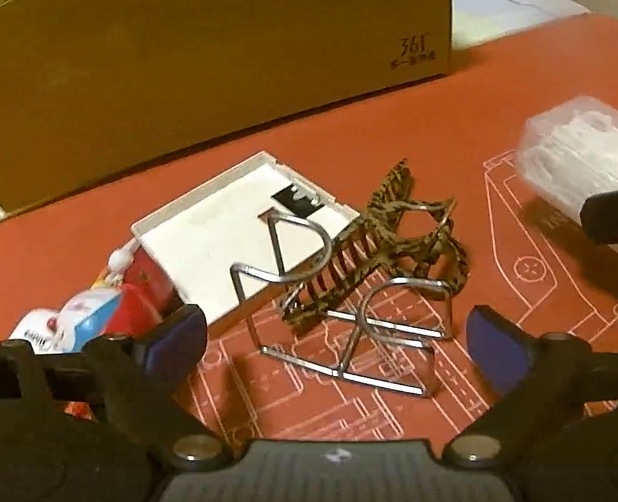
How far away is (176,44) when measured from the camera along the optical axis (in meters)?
0.241

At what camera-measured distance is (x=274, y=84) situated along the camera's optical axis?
0.281 m

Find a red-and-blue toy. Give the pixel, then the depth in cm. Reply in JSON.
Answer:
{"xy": [109, 307], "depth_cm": 15.4}

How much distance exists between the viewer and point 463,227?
0.215 m

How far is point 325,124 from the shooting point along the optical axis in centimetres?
29.2

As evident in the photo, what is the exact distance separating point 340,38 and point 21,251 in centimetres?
23.7

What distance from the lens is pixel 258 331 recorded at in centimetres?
19.2

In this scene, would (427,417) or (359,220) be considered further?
(359,220)

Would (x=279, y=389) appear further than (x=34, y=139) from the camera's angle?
No

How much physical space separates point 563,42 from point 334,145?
0.804 ft

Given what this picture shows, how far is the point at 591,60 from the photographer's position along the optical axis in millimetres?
314

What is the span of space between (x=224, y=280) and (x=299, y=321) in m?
0.044

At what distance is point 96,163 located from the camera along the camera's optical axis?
276 mm

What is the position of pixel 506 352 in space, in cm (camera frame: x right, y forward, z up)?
(4.9, 11.0, -2.6)

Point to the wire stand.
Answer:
[350, 314]

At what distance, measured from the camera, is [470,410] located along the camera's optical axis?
0.506 feet

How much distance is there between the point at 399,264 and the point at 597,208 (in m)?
0.084

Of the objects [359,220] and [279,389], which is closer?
[279,389]

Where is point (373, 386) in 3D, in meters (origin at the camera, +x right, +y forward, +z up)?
(0.023, 0.168, -0.050)
